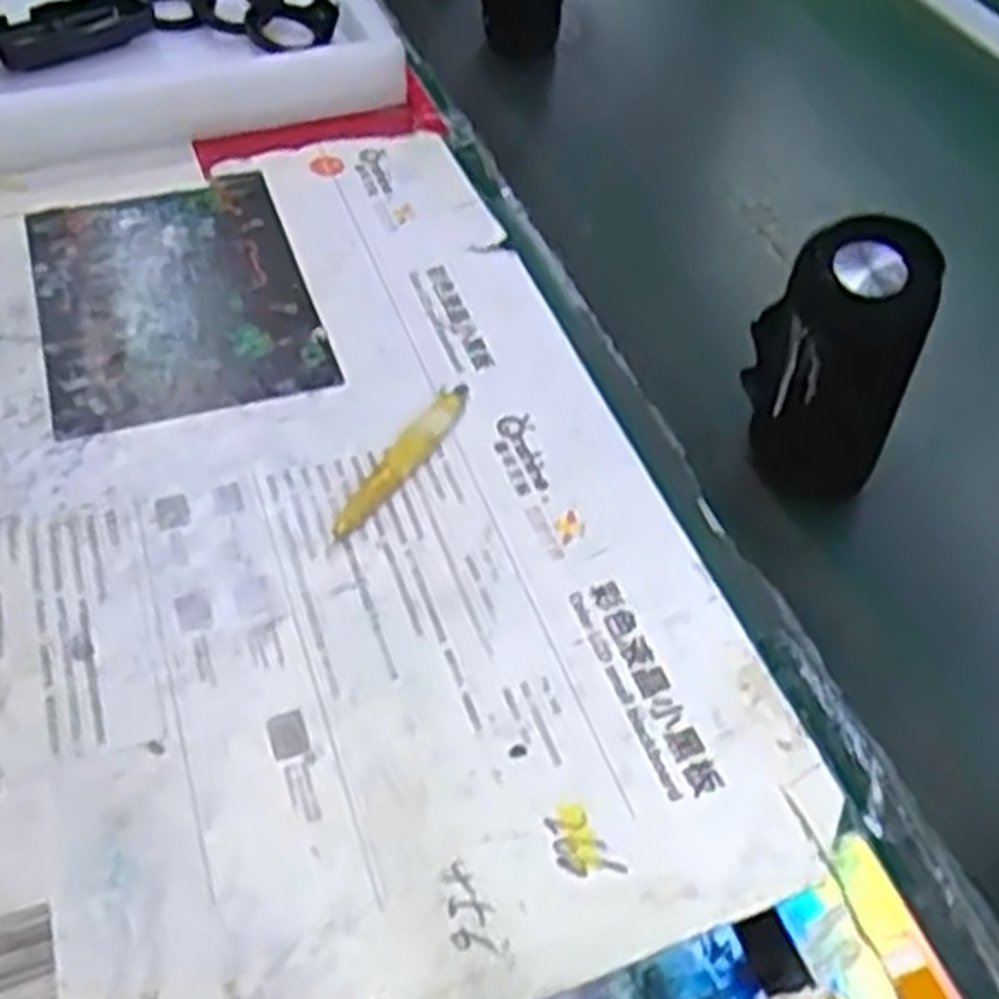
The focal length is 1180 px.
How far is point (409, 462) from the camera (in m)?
0.581
